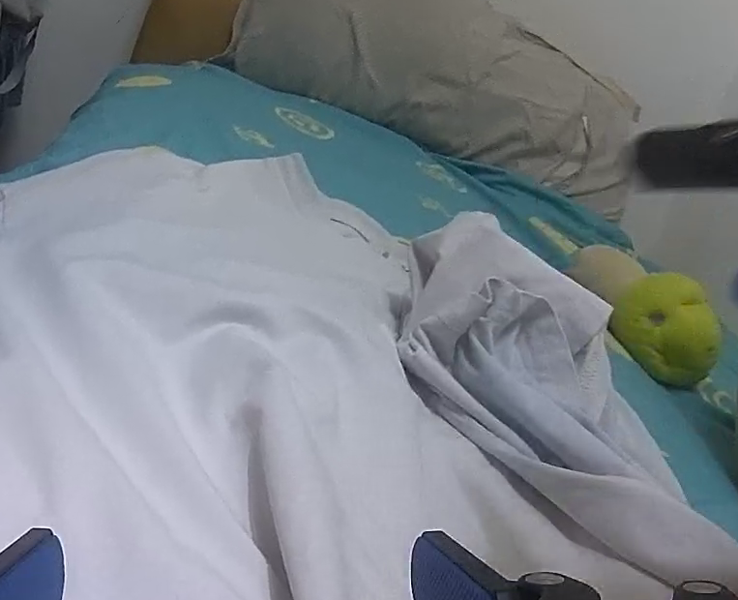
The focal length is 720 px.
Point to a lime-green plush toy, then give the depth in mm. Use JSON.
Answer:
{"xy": [664, 325], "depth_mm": 652}

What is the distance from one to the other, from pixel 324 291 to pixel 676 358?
1.441 feet

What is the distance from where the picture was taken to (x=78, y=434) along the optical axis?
19.3 cm

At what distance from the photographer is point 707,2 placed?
4.164 ft

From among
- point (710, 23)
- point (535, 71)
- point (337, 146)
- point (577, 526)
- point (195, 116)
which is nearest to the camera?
point (577, 526)

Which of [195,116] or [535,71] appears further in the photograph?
[535,71]

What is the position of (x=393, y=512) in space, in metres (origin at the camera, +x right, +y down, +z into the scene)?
(0.009, 0.069, 0.229)

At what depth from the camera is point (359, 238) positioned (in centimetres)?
47.7

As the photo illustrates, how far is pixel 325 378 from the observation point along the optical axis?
10.99 inches

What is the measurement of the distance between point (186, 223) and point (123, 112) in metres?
0.292

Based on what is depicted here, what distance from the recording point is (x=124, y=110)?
608mm

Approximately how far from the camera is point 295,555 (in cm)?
17.7

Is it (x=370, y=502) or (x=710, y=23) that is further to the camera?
(x=710, y=23)

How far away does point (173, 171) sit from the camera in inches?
17.46

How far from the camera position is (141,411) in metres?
0.216

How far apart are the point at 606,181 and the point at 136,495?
3.514 ft

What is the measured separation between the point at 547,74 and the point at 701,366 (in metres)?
0.609

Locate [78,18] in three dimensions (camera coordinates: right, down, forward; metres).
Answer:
(-0.463, -0.482, 1.071)

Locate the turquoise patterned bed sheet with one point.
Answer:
(330,151)
